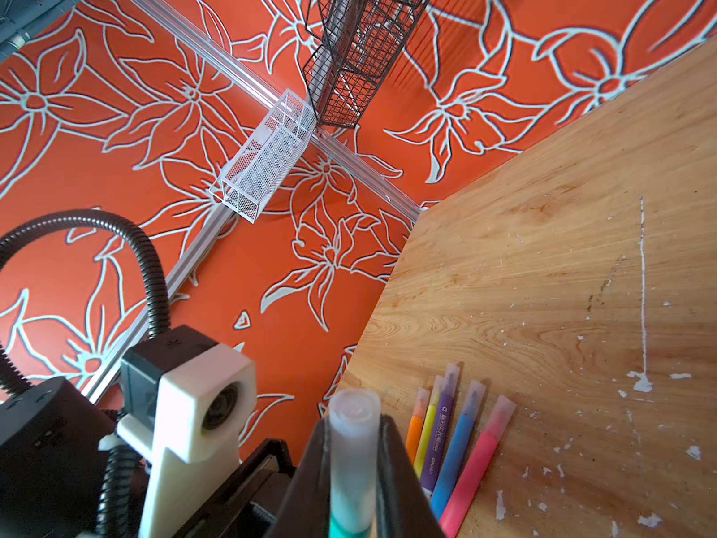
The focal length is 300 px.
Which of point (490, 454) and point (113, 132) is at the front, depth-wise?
Point (490, 454)
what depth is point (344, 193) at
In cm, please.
83.1 centimeters
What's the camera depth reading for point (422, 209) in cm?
87.2 centimeters
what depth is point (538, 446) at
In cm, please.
25.3 centimeters
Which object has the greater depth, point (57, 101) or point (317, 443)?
Point (57, 101)
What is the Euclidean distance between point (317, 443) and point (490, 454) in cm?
26.3 centimeters
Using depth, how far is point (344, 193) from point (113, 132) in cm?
54.1 centimeters
